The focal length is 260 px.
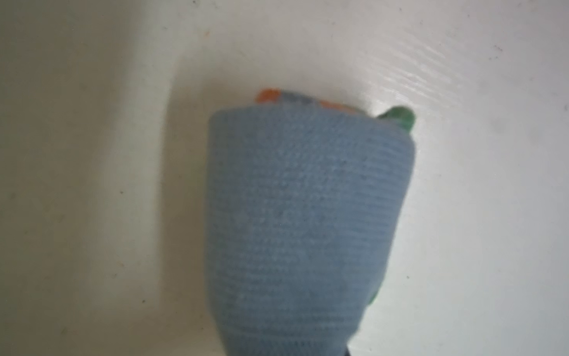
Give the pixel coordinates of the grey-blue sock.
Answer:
[308,212]

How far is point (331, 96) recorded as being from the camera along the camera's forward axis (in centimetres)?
9.8

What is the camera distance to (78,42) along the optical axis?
8.6 centimetres

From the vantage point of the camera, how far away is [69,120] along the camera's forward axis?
88mm

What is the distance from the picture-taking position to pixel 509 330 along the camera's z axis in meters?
0.128

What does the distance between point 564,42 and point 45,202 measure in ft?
0.705

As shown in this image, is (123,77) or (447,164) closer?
(123,77)

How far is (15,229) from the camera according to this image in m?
0.091

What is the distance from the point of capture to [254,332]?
0.202 ft

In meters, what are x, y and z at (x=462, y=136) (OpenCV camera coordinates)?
(0.076, -0.016, 0.109)

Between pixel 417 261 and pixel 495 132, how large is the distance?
0.205 ft

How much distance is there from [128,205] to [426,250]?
12.3cm

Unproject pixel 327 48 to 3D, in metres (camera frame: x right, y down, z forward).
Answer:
(0.016, -0.044, 0.096)

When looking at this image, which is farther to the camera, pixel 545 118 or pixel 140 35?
pixel 545 118

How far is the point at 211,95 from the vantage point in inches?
3.64

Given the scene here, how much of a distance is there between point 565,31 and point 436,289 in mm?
120

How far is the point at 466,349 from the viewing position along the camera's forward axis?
0.125 metres
